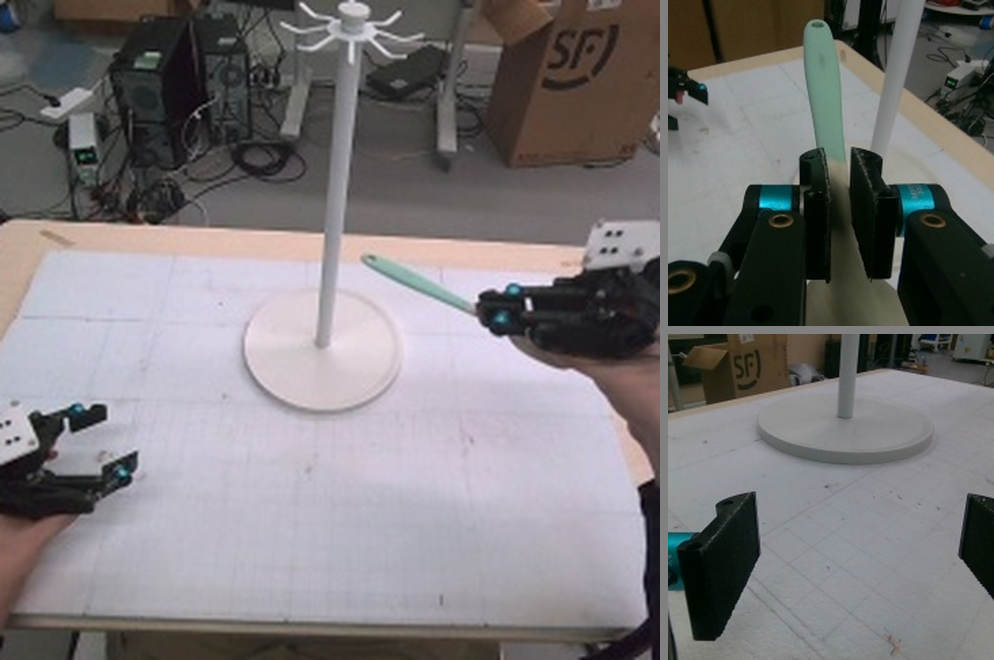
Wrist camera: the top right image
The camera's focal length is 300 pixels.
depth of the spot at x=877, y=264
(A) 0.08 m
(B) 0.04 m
(A)

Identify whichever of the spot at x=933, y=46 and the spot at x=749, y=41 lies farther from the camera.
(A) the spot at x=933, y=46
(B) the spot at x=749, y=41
(A)

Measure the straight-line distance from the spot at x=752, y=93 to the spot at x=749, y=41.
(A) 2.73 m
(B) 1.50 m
(B)

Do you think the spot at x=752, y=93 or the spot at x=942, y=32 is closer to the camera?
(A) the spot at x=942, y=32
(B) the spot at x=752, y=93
(B)

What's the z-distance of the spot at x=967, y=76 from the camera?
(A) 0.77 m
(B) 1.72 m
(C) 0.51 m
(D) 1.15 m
(B)

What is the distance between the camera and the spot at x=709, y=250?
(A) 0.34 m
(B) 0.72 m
(A)

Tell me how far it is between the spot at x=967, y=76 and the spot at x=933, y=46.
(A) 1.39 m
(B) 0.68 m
(B)

